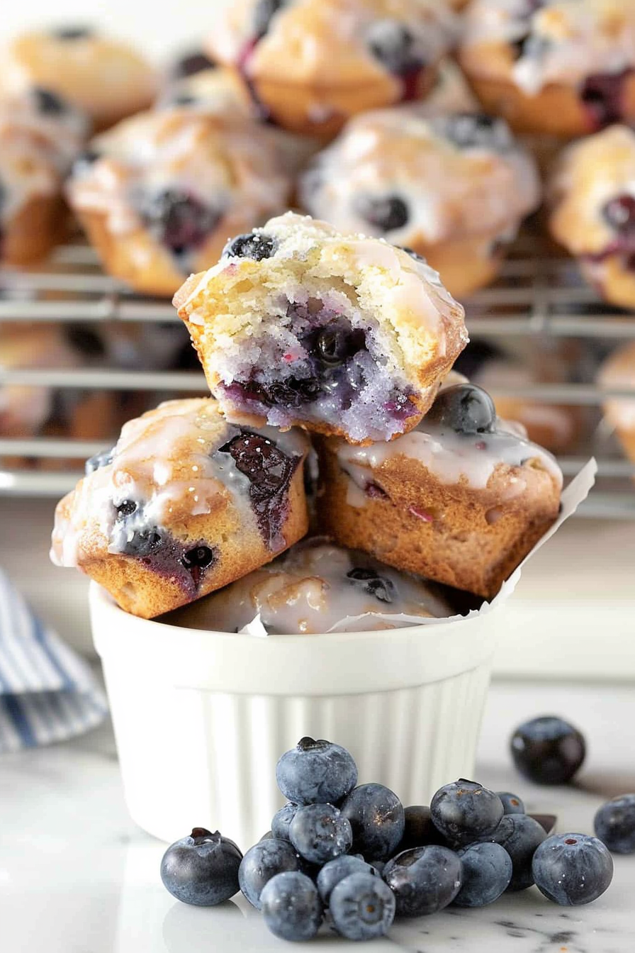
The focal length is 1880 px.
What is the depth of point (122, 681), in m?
0.398
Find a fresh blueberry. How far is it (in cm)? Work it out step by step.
Position in the image: (572, 868)
Opposite edges: (531, 866), (612, 870)
Size in the image = sqrt((612 - 531)^2 + (870 - 866)^2) = 81 px
Physical size: about 1.6 cm
Distance = focal length * physical size / size in the image = 1880 * 1.6 / 81 = 37.1 cm
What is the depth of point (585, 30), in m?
0.552
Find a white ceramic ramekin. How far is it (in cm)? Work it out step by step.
Position in the image: (279, 700)
Opposite edges: (116, 726), (485, 695)
Size in the image = sqrt((485 - 116)^2 + (726 - 695)^2) = 370 px
Physical size: about 7.7 cm
Distance = focal length * physical size / size in the image = 1880 * 7.7 / 370 = 39.1 cm
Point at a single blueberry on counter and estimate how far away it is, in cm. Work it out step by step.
Position in the image: (202, 868)
Opposite edges: (161, 876), (241, 859)
Size in the image = sqrt((241 - 161)^2 + (876 - 859)^2) = 82 px
Physical size: about 1.6 cm
Distance = focal length * physical size / size in the image = 1880 * 1.6 / 82 = 36.7 cm
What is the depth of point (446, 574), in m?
0.405
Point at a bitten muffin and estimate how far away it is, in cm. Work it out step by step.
Position in the image: (323, 330)
Opposite edges: (174, 298), (454, 359)
Size in the image = sqrt((454 - 174)^2 + (359 - 298)^2) = 287 px
Physical size: about 5.8 cm
Distance = focal length * physical size / size in the image = 1880 * 5.8 / 287 = 38.0 cm
